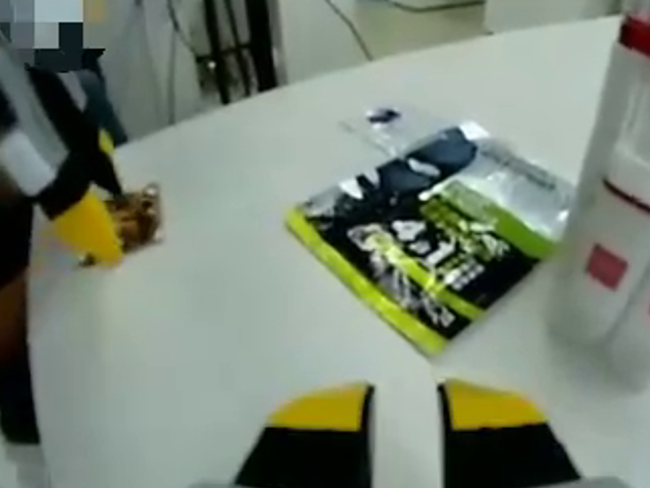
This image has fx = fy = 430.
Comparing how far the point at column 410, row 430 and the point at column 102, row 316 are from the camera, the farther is the point at column 102, row 316.
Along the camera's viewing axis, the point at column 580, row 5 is 176.3 cm out.
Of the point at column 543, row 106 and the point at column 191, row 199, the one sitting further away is the point at column 543, row 106.
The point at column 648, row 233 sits 10.4 cm from the camera.
